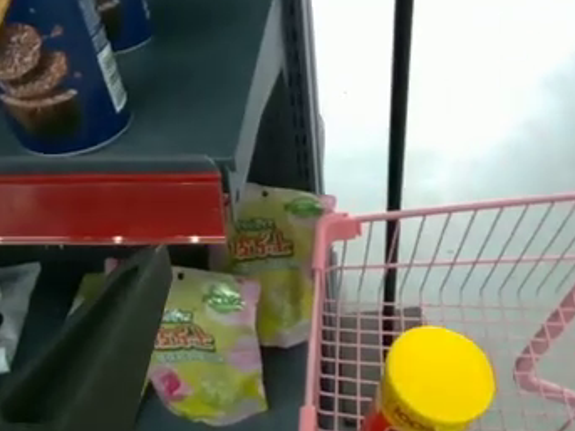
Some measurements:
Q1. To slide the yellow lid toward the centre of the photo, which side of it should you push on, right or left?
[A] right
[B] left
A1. A

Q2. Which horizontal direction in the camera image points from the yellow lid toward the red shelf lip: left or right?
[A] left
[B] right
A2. A

